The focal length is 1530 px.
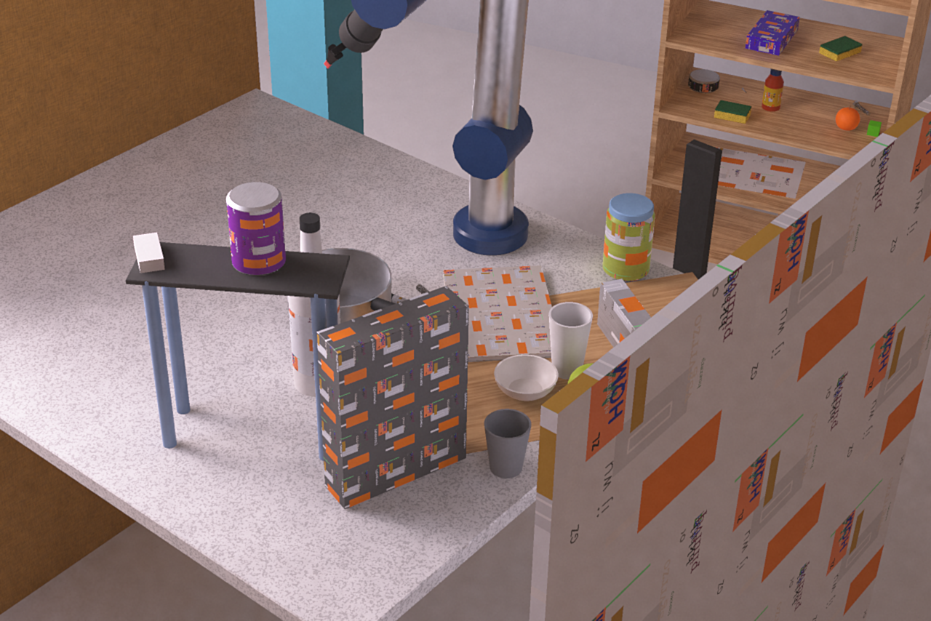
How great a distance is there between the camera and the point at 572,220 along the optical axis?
14.665 feet

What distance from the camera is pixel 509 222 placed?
268.8 centimetres

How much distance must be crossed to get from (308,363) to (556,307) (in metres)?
0.392

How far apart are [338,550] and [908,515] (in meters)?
1.827

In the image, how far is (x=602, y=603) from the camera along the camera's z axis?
1.724m

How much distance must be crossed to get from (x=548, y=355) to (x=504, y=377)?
10.0cm

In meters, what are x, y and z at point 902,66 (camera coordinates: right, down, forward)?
(1.075, -0.600, 3.754)

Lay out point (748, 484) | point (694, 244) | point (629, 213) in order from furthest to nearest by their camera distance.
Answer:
1. point (694, 244)
2. point (629, 213)
3. point (748, 484)

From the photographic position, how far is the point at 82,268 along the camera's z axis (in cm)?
262.7

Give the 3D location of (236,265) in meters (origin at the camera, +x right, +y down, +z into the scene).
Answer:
(-0.313, -0.061, 2.087)

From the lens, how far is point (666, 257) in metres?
4.320

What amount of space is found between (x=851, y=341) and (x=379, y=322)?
2.095 feet

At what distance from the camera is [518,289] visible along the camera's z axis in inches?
101.41

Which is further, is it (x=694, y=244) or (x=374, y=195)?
(x=694, y=244)

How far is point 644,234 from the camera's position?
2560mm

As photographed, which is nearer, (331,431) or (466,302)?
(331,431)

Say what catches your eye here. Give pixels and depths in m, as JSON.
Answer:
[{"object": "book", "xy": [504, 310], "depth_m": 2.524}, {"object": "box", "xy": [393, 395], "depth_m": 2.082}]

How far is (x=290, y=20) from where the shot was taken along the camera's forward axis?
3552mm
